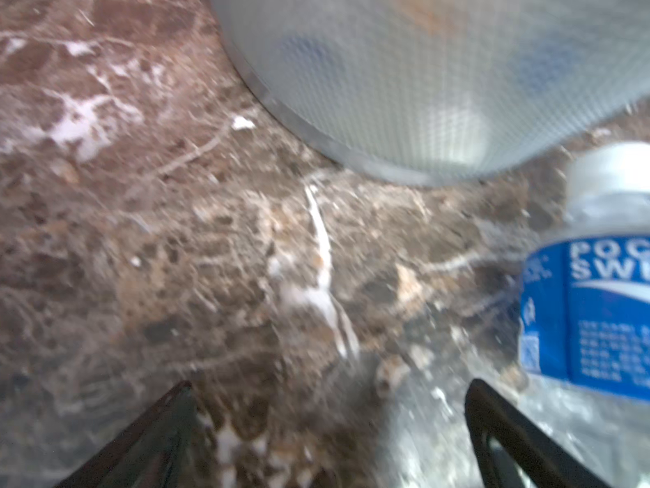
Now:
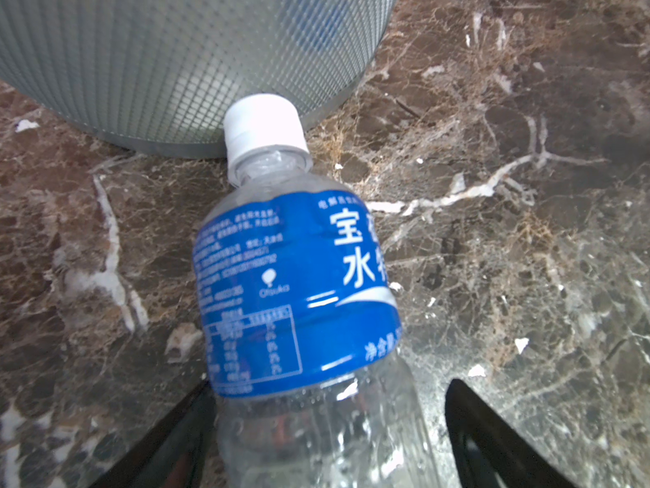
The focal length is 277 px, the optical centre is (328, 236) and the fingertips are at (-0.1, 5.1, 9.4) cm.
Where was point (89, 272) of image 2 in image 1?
[302, 287]
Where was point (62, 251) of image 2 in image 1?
[277, 261]
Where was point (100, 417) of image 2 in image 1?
[314, 448]
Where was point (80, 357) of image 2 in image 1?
[294, 379]
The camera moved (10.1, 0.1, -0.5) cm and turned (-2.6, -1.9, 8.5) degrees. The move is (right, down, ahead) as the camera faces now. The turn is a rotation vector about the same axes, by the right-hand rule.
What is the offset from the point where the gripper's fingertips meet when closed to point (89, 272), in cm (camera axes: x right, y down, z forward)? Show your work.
Match in image 1: (302, 287)
Lens distortion: small
With the camera's turn undone = (302, 287) rotated by (2.6, 1.9, -8.5) degrees = (318, 277)
Shift in x = 318 - 89 = 229 px
Pixels from centre = 318 - 328 = -10 px
Depth = (focal length × move right - pixels from centre × move ahead) / shift = (277 × 10.1 - (-10) × (-0.5)) / 229 = (2797.7 - 5) / 229 = 2792.7 / 229 = 12.2 cm
Right of the camera = (x - centre x) × depth / focal length = (89 - 328) × 12.2 / 277 = -10.5 cm
Down from the camera = (y - centre y) × depth / focal length = (272 - 236) × 12.2 / 277 = 1.6 cm
From the fingertips = (right, down, depth) - fingertips = (-10.5, 1.6, 12.2) - (-0.1, 5.1, 9.4) = (-10.4, -3.5, 2.8) cm
Would the fingertips close on that exact spot? no
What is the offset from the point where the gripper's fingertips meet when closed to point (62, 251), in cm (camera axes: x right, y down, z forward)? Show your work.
Match in image 1: (277, 261)
Lens distortion: small
With the camera's turn undone = (277, 261) rotated by (2.6, 1.9, -8.5) degrees = (290, 255)
Shift in x = 290 - 62 = 228 px
Pixels from centre = 290 - 328 = -38 px
Depth = (focal length × move right - pixels from centre × move ahead) / shift = (277 × 10.1 - (-38) × (-0.5)) / 228 = (2797.7 - 19) / 228 = 2778.7 / 228 = 12.2 cm
Right of the camera = (x - centre x) × depth / focal length = (62 - 328) × 12.2 / 277 = -11.7 cm
Down from the camera = (y - centre y) × depth / focal length = (251 - 236) × 12.2 / 277 = 0.7 cm
From the fingertips = (right, down, depth) - fingertips = (-11.7, 0.7, 12.2) - (-0.1, 5.1, 9.4) = (-11.6, -4.4, 2.8) cm
Would the fingertips close on that exact spot? no
